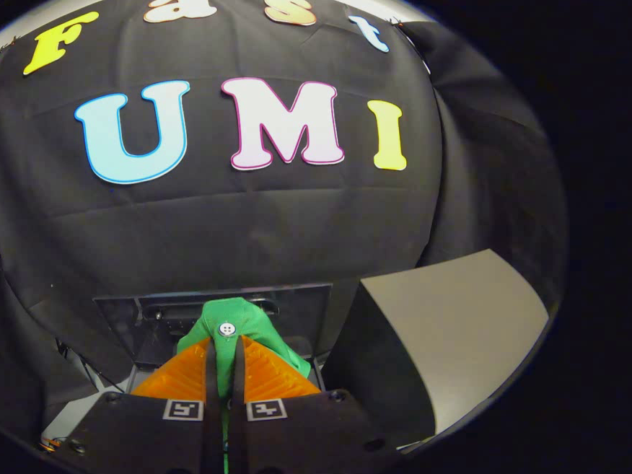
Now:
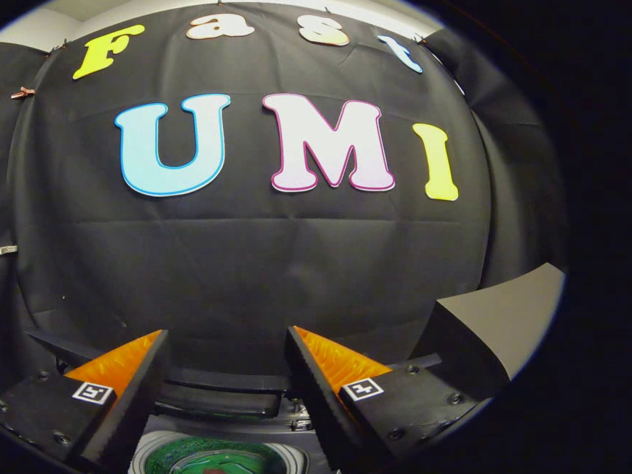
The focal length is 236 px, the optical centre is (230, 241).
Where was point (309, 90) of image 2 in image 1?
[268, 73]
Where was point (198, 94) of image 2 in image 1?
[157, 81]
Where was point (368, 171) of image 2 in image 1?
[319, 147]
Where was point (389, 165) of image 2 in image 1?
[339, 141]
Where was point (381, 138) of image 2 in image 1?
[334, 116]
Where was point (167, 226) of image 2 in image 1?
[140, 209]
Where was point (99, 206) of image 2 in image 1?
[72, 198]
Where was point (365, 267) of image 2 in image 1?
[316, 229]
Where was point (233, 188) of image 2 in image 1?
[196, 170]
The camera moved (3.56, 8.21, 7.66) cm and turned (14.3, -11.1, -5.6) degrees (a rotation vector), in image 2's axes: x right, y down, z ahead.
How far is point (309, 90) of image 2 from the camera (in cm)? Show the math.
Same point in image 1: (268, 73)
Lens distortion: too large to triangulate
Depth by eye ≈ 48.9 cm
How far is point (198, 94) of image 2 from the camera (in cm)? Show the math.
Same point in image 1: (157, 81)
Lens distortion: too large to triangulate
Depth by eye ≈ 50.2 cm
